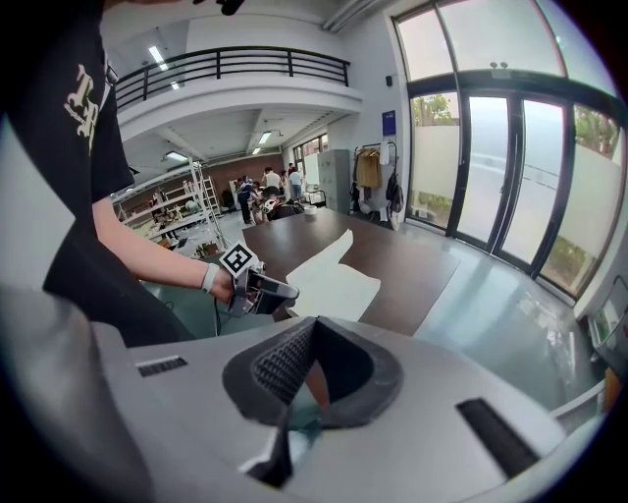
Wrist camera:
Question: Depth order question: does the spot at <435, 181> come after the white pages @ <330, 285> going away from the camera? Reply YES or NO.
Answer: YES

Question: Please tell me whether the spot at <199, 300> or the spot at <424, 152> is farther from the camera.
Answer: the spot at <424, 152>

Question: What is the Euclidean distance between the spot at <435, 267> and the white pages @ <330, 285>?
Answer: 0.47 metres

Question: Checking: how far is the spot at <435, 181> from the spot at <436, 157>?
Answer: 0.42 metres

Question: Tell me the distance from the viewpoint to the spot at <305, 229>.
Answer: 1.00 metres

